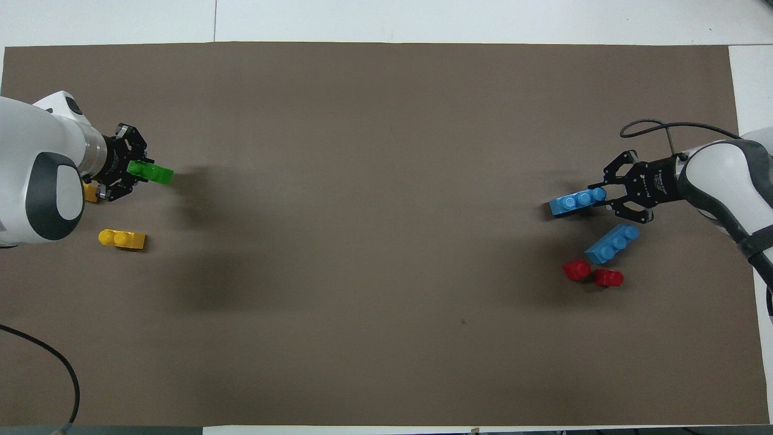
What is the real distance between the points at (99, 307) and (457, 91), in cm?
86.4
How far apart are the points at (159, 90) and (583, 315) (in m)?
1.01
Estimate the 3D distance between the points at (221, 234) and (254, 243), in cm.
7.0
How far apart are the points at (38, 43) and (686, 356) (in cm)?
152.3
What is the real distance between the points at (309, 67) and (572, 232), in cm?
65.7
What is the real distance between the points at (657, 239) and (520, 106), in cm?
39.3
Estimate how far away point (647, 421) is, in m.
0.81
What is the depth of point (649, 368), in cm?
82.0
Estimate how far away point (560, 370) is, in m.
0.82
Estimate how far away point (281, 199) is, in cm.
86.4
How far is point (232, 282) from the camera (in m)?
0.84
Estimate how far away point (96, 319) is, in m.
0.84
